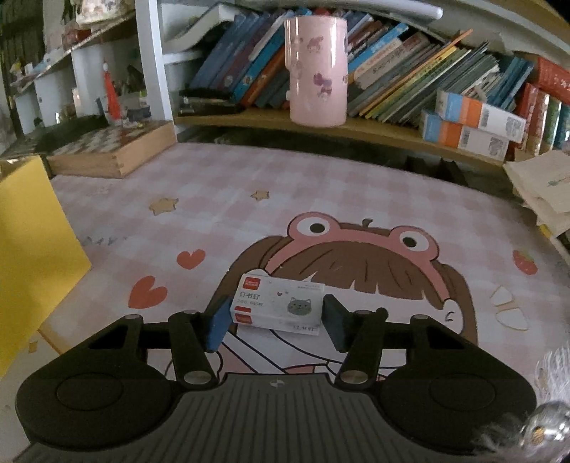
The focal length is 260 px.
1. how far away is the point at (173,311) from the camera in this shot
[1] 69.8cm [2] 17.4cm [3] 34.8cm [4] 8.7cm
[2] 17.4cm
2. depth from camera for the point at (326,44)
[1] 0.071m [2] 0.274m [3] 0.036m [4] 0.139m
[2] 0.274m
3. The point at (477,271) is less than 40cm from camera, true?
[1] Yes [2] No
[1] Yes
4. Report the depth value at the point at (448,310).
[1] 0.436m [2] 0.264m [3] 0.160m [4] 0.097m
[3] 0.160m
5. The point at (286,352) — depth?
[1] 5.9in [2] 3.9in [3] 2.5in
[1] 5.9in
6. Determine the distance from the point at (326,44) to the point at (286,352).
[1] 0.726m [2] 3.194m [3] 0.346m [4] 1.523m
[3] 0.346m
